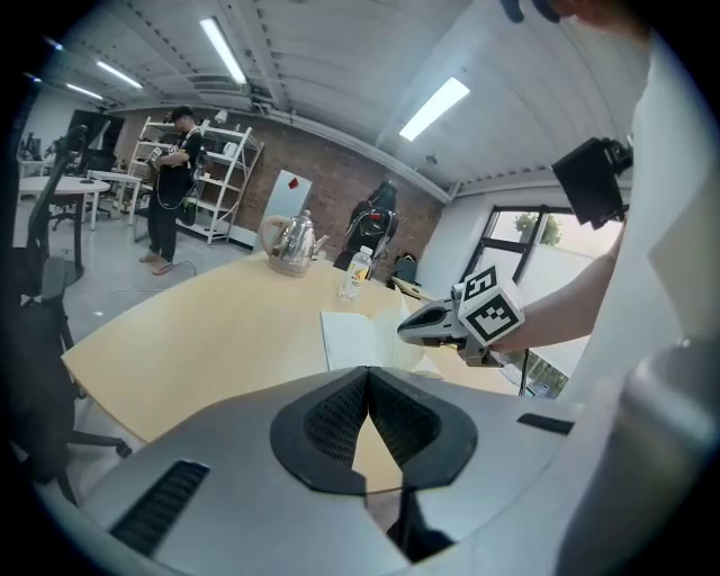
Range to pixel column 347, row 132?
102.1 in

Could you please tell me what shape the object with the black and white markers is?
It is shaped like a cube.

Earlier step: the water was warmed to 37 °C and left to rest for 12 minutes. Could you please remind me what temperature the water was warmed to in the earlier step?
The water was warmed to 37 °C.

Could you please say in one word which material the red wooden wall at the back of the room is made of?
Brick.

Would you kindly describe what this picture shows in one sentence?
A gripper's jaws point toward a light wooden table holding a metal kettle, a bottle and an open book, while another hand-held gripper reaches in from the right and a person stands in the background of an office-like room.

